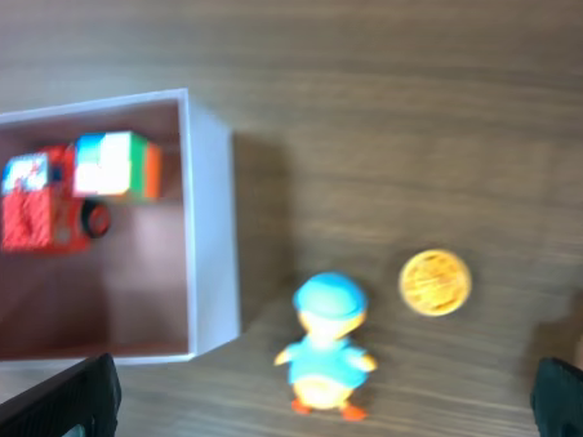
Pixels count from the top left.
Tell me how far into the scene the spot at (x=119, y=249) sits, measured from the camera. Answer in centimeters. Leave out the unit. 41.0
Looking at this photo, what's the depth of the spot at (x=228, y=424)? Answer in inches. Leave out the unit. 14.5
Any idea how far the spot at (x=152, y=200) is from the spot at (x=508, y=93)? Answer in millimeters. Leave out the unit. 336
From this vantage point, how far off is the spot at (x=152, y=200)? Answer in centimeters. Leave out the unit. 40.6
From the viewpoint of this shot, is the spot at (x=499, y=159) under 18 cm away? no
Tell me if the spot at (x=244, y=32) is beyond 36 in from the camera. no
